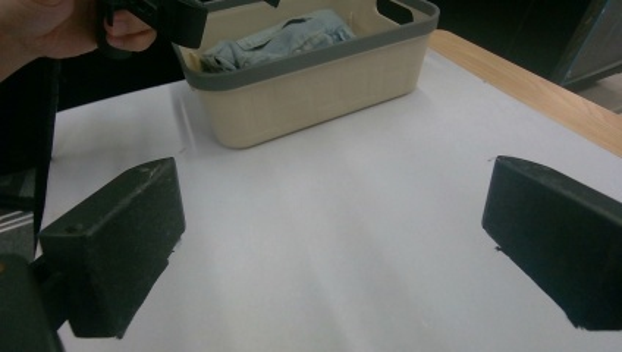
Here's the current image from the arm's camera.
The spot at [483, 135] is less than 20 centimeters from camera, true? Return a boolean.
False

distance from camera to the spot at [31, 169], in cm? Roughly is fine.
119 centimeters.

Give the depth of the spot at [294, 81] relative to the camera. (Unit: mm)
295 millimeters from the camera.

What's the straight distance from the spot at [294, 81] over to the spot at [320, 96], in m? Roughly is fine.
They're about 0.04 meters apart.

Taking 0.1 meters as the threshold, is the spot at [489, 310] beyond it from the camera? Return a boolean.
True

